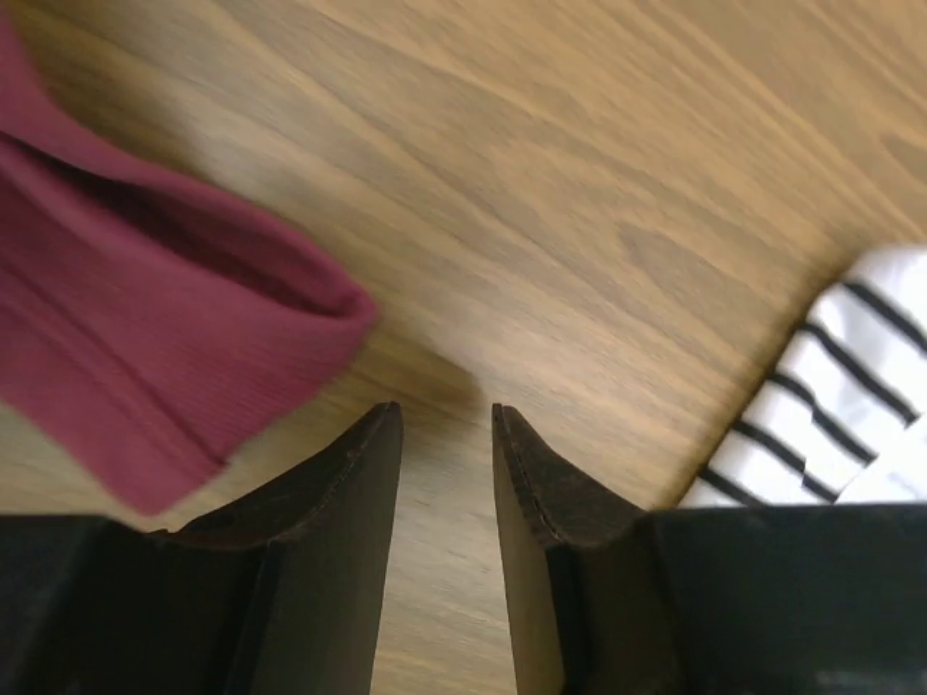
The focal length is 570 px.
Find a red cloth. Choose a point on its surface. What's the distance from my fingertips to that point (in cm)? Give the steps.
Where the fingertips would meet: at (445, 417), depth ≈ 14.9 cm
Red cloth: at (171, 317), depth ≈ 11.9 cm
Ahead = object depth - fingertip depth = 11.9 - 14.9 = -3.0 cm
Right of the fingertips ≈ -5.7 cm
Down from the fingertips ≈ -2.4 cm
Distance = √(ahead² + right² + down²) = √((-3.0)² + (-5.7)² + (-2.4)²) = 6.9 cm
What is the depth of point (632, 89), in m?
0.15
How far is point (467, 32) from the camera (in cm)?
14.1
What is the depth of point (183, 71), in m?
0.13
